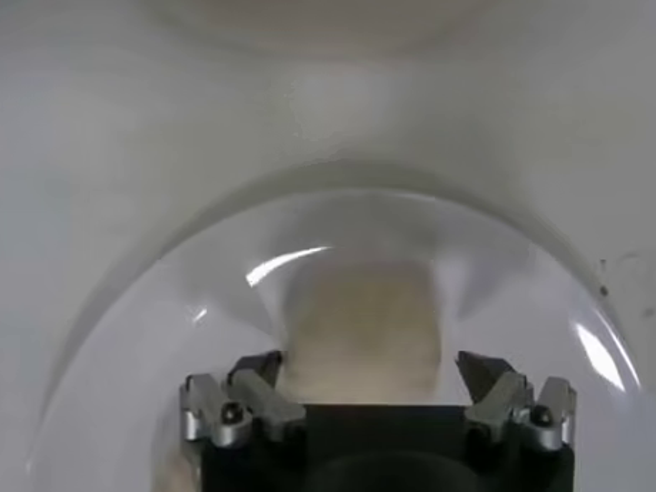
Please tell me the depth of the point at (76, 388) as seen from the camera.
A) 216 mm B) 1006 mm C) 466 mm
A
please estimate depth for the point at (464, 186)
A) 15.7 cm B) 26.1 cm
B
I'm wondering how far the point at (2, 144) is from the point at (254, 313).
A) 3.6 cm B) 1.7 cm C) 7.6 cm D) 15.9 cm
D
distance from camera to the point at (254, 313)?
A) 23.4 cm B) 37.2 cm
A
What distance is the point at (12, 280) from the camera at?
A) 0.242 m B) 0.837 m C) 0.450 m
A
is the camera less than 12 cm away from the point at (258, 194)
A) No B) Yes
A
